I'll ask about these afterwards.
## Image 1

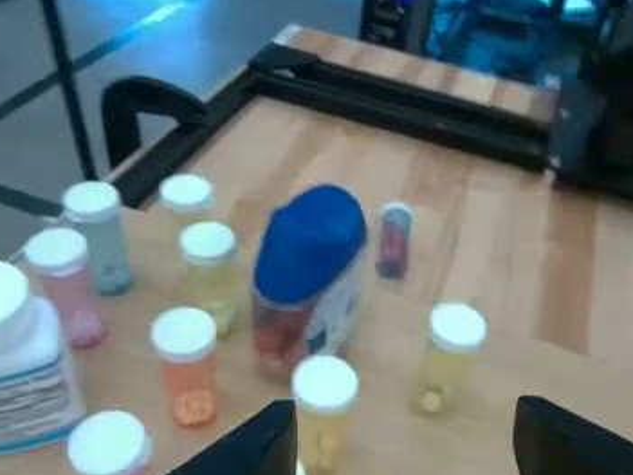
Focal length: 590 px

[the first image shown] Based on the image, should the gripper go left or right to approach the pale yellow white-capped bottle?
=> right
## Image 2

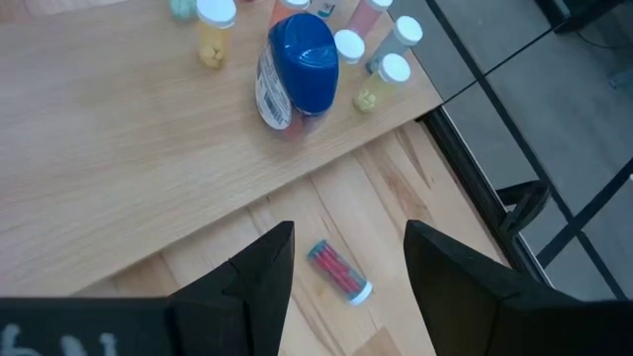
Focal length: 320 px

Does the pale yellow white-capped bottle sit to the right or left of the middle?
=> left
